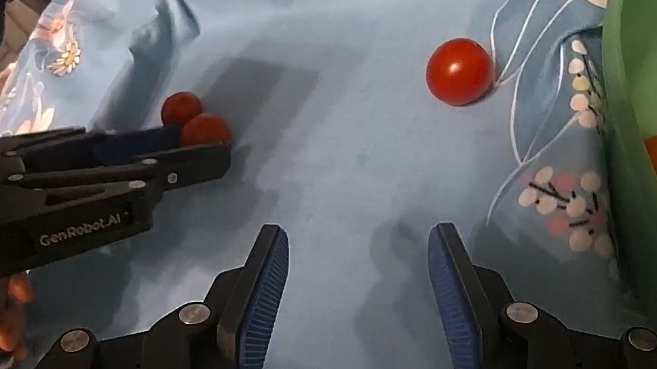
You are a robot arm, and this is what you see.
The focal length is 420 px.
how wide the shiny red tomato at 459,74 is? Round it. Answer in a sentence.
The width of the shiny red tomato at 459,74 is 3 cm.

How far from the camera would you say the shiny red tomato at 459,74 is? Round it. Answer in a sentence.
The camera sees the shiny red tomato at 459,74 at a depth of 18 cm.

